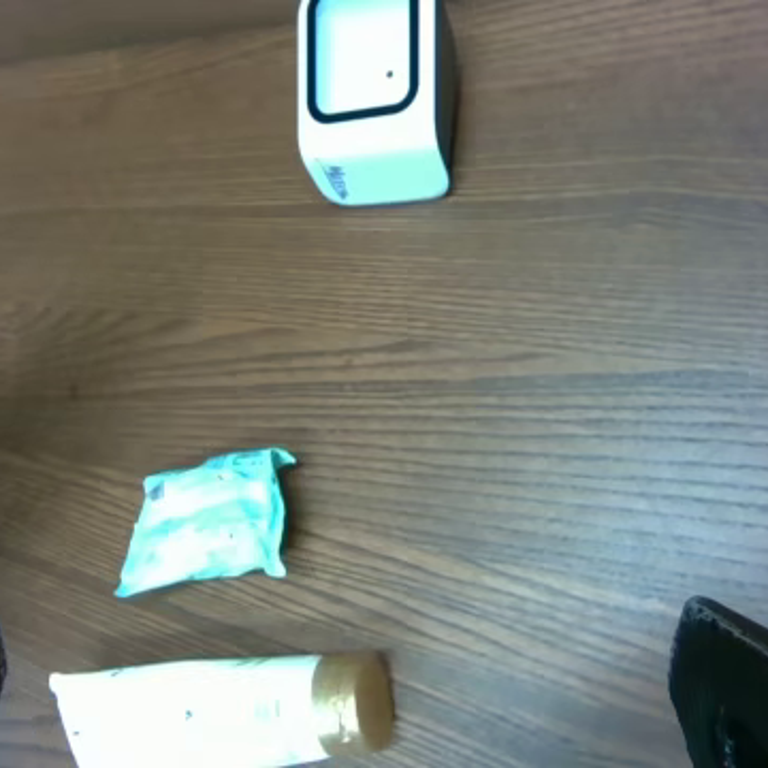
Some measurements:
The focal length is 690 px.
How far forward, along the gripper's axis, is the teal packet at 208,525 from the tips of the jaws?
Along the tool axis, the teal packet at 208,525 sits beyond the tool tip by 10.7 inches.
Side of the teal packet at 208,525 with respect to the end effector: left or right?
For alignment with the teal packet at 208,525, the direction of travel is left.
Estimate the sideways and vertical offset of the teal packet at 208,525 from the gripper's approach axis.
The in-plane displacement from the gripper axis to the teal packet at 208,525 amounts to 3.0 inches left and 7.2 inches down.
